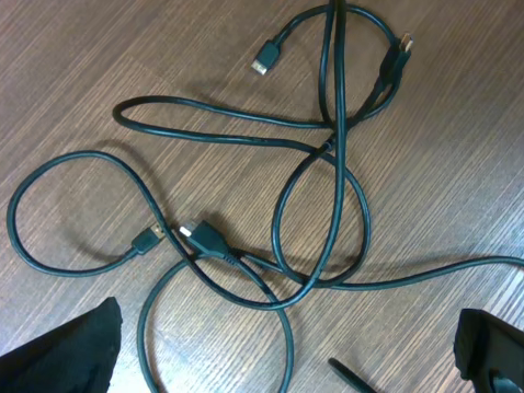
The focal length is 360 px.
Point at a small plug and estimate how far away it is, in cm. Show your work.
Position in the image: (269, 54)
Edges: (258, 71), (275, 44)
Apparent span = √((275 − 258)² + (71 − 44)²) = 32 px
Physical span ≈ 2.7 cm
Distance from the camera = focal length × physical span / apparent span = 360 × 2.7 / 32 = 30.4 cm
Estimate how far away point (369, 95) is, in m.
0.302
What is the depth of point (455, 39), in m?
0.304
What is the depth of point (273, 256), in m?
0.288
